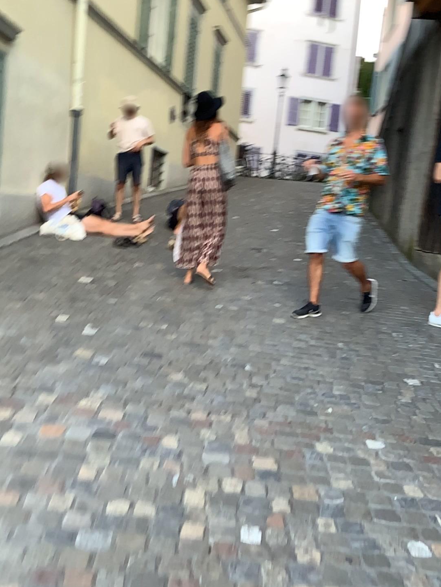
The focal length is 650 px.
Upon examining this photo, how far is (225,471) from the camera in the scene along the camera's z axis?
2664 millimetres

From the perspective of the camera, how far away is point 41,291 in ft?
15.7

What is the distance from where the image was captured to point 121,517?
228 cm

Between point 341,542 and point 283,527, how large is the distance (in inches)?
8.2

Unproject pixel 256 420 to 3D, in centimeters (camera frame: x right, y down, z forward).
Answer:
(18, 63, 322)

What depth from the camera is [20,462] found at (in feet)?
8.43

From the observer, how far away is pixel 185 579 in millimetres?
2007

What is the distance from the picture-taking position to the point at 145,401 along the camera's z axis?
10.8 feet

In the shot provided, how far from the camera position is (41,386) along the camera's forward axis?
11.0ft

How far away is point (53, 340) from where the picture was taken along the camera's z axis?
13.1 feet

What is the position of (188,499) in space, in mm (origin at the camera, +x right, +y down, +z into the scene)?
(-118, 768, 2436)

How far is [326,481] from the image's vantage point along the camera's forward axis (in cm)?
271

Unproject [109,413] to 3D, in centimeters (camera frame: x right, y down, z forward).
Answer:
(-53, 57, 310)
